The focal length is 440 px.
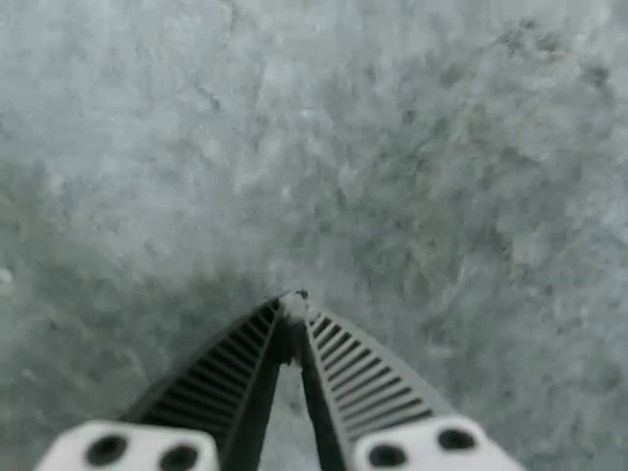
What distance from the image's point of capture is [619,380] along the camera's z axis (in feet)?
0.432

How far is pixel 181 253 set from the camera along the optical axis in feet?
0.493

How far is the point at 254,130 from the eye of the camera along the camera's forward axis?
156mm

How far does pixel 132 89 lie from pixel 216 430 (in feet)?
0.423

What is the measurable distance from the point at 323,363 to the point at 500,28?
13.2cm

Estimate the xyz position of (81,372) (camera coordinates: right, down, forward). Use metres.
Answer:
(-0.076, 0.045, 0.145)

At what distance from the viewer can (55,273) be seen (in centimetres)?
15.1

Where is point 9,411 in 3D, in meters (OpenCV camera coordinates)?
(-0.100, 0.058, 0.145)

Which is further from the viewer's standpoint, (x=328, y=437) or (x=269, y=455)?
(x=269, y=455)

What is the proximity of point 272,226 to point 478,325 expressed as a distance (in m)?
0.074

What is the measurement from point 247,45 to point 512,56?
0.093 meters

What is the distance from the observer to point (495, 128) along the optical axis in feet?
0.492

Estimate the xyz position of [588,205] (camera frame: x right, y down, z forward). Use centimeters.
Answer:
(8.7, -1.0, 14.1)

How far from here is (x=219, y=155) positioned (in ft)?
0.509

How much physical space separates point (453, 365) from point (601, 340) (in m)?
0.044

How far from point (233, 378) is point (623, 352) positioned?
0.117 m

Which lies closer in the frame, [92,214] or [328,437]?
[328,437]

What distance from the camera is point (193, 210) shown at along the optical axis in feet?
0.500

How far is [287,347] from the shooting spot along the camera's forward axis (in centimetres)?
12.1

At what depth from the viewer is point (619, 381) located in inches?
5.18
